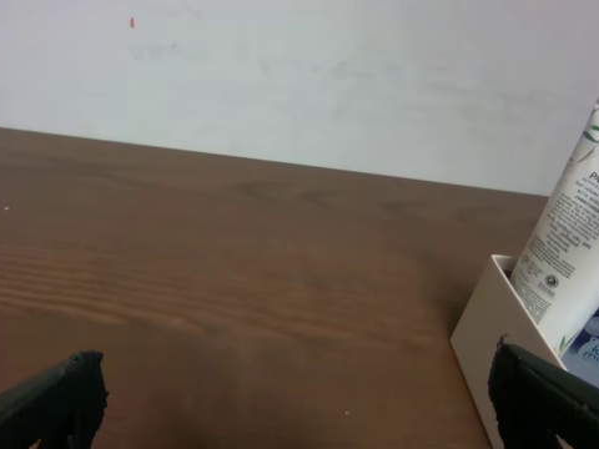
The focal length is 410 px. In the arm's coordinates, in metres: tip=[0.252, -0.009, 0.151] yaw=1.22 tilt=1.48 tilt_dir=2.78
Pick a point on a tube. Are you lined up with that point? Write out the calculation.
Tube: at (587, 206)
Where the gripper would land if lowered straight down: below the picture
Offset right in the picture ≈ 0.175 m
Offset up in the picture ≈ 0.141 m
Picture right, in the arm's axes = (cos(yaw), sin(yaw)) = (cos(1.22), sin(1.22)) = (0.344, 0.939)
Picture up, in the arm's axes = (-sin(yaw), cos(yaw)) = (-0.939, 0.344)
Move = offset right × picture right + offset up × picture up = 0.175 × (0.344, 0.939) + 0.141 × (-0.939, 0.344) = (-0.072, 0.213) m
New position = tip + move = (0.252, -0.009) + (-0.072, 0.213) = (0.180, 0.204) m
Length of the move = √((-0.072)² + 0.213²) = 0.225 m
Lined up (within 0.02 m)? 0.225 ≥ 0.02, so no
